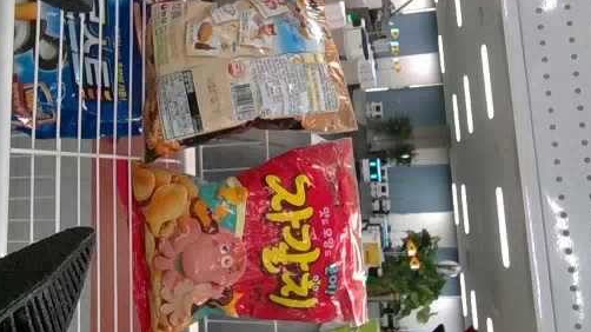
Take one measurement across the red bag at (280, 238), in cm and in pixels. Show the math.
Physical size ≈ 21.0 cm
Edges: (136, 255), (360, 230)
Size in pixels = sqrt((360 - 136)^2 + (255 - 230)^2) = 225 px
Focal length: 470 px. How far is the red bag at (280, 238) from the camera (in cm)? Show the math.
Depth = focal length * physical size / size in pixels = 470 * 21.0 / 225 = 43.9 cm
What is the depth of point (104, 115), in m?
0.468
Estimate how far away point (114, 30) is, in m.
0.470
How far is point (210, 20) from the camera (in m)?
0.437
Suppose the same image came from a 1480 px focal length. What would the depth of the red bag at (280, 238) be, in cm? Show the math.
Depth = focal length * physical size / size in pixels = 1480 * 21.0 / 225 = 138.1 cm
